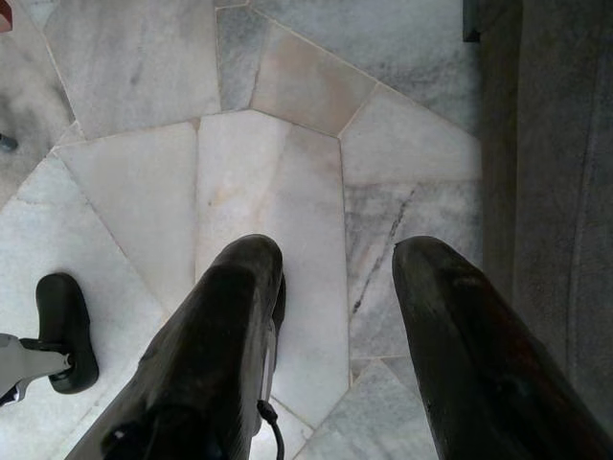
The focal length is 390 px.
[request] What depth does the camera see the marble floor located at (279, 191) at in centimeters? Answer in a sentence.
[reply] The marble floor located at (279, 191) appears at a camera distance of 64.5 cm.
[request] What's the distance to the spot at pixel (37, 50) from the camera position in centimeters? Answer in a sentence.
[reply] The spot at pixel (37, 50) appears at a camera distance of 64.2 cm.
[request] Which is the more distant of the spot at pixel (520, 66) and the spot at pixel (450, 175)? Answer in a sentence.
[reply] Of the pair the spot at pixel (520, 66) and the spot at pixel (450, 175), the one farther out is the spot at pixel (450, 175).
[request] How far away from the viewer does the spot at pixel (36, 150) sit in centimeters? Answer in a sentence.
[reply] The spot at pixel (36, 150) sits 64.5 cm from the camera.
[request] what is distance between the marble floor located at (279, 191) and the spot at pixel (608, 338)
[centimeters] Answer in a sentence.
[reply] Going straight from the marble floor located at (279, 191) to the spot at pixel (608, 338) covers 46.8 cm.
